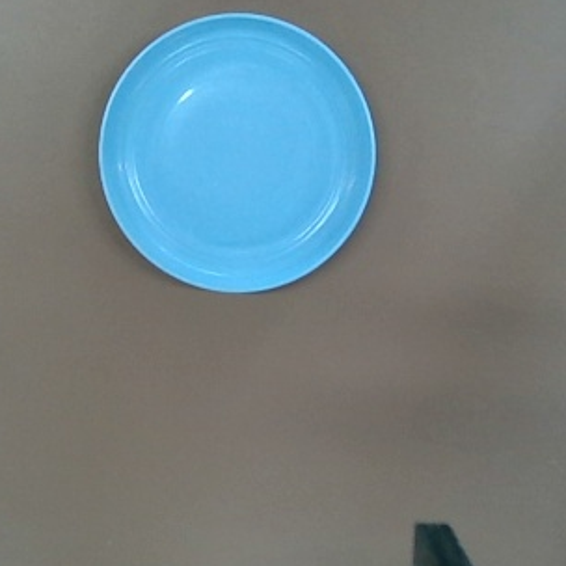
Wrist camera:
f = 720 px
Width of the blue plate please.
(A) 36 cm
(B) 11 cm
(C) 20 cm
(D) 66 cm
(C)

